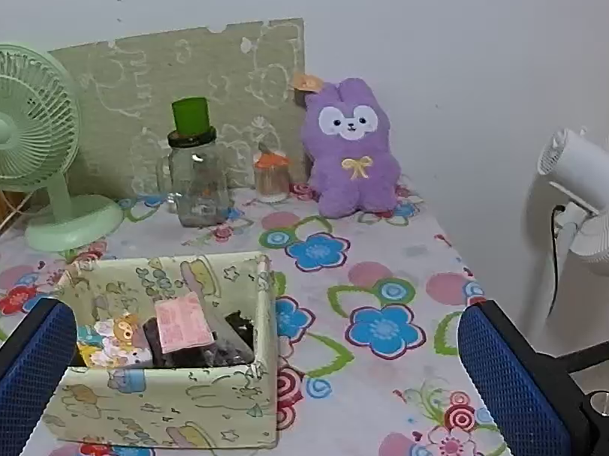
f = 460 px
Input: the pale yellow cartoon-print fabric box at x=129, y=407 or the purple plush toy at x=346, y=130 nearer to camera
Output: pale yellow cartoon-print fabric box
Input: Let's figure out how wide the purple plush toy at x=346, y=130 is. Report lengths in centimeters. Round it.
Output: 12
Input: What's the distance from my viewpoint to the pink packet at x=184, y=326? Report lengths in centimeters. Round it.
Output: 34
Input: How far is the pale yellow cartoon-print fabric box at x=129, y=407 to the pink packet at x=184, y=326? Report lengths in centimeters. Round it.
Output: 8
